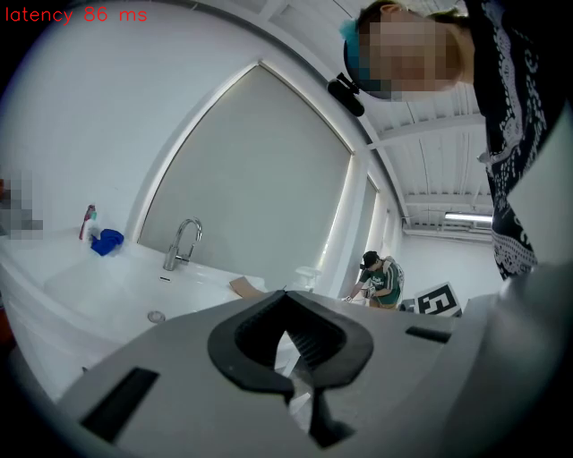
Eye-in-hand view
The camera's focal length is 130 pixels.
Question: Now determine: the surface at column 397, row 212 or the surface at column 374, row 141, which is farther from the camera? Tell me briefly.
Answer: The surface at column 397, row 212 is further.

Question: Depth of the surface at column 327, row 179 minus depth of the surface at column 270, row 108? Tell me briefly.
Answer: Approximately 0.45 metres.

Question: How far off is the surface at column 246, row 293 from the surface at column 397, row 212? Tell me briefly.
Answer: Somewhere around 3.54 metres.

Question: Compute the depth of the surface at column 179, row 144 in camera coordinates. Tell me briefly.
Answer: Depth: 0.62 metres.

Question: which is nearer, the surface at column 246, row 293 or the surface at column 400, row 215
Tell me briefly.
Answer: Pretty sure it's the surface at column 246, row 293.

